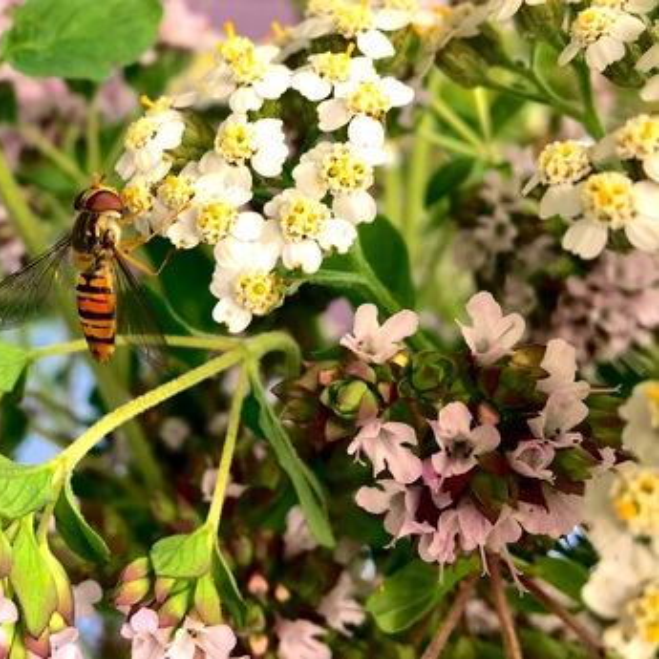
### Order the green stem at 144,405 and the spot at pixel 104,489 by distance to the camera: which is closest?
the green stem at 144,405

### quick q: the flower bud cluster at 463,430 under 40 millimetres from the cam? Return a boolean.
false

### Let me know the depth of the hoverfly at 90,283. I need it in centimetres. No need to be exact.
approx. 10 centimetres

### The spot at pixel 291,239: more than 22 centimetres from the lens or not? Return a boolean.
false

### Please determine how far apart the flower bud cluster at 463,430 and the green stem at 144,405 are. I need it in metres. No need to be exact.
approx. 0.02 metres

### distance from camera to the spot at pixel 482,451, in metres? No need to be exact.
approx. 0.09 metres

